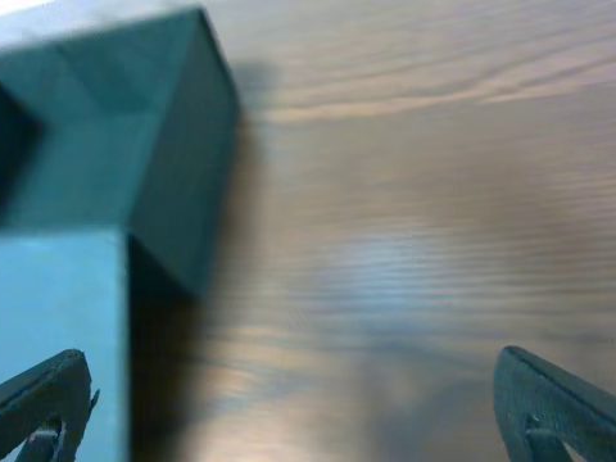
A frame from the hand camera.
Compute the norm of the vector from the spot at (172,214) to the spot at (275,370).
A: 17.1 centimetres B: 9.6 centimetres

B: 9.6 centimetres

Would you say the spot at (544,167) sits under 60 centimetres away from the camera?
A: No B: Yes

B: Yes

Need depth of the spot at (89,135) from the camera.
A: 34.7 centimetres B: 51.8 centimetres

A: 34.7 centimetres

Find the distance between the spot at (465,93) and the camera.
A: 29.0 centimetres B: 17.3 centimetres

A: 29.0 centimetres

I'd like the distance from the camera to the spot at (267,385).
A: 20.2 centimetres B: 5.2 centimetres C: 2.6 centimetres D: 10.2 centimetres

A: 20.2 centimetres

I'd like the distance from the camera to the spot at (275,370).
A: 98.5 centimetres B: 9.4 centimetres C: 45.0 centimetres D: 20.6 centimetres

D: 20.6 centimetres

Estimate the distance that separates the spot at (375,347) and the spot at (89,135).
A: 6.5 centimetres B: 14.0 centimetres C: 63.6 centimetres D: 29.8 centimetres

D: 29.8 centimetres

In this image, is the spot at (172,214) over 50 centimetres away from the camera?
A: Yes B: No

B: No

